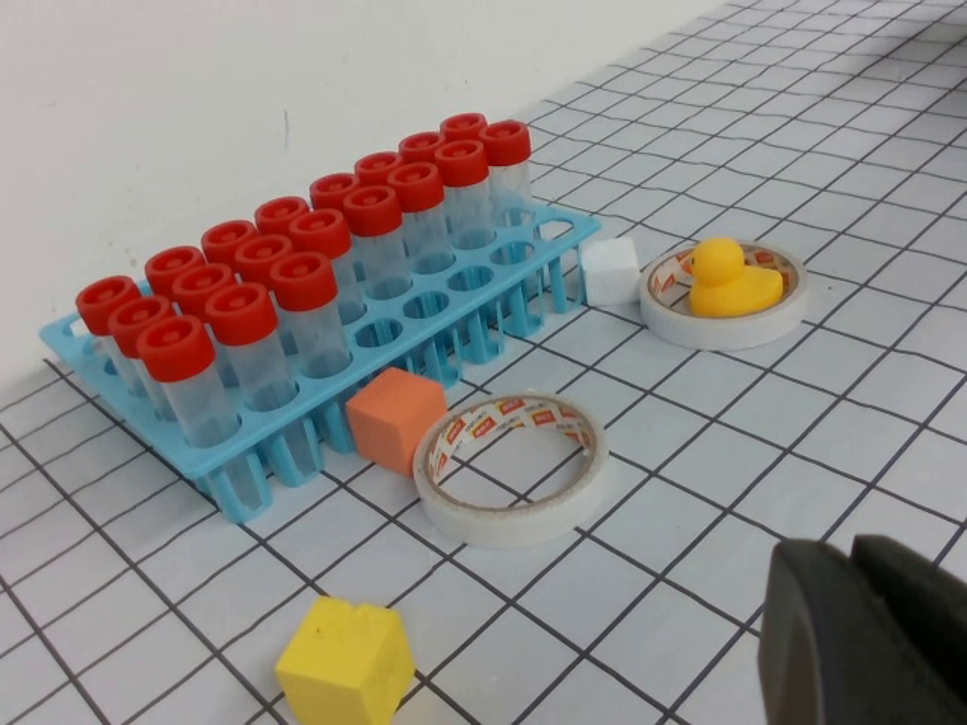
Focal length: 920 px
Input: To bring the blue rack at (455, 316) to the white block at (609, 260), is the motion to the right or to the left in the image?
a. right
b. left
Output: a
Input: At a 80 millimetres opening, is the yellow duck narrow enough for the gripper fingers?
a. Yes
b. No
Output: a
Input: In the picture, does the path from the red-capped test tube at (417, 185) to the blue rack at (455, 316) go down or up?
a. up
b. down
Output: b
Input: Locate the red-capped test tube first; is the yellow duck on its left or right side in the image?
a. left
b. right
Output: b
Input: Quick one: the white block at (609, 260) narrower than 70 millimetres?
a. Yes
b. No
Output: a
